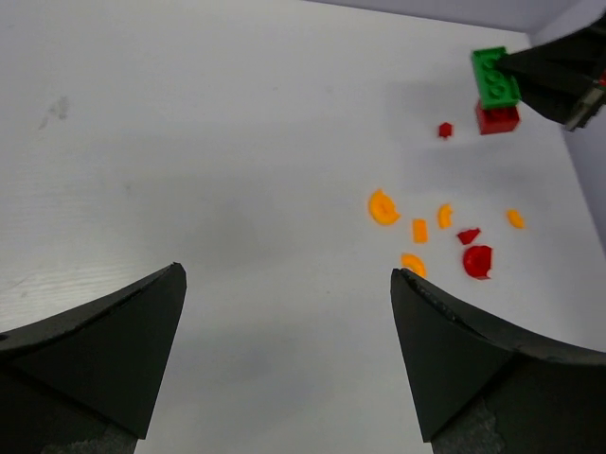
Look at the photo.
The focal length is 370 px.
If the image gets a direction arrow showing which way the gripper must move to reach the green lego block at pixel x=499, y=90, does it point left or right?
Answer: right
To extend this photo's scene beyond the red block at pixel x=493, y=120, continuing away from the gripper, should I add canvas on the left or right edge?
Answer: right
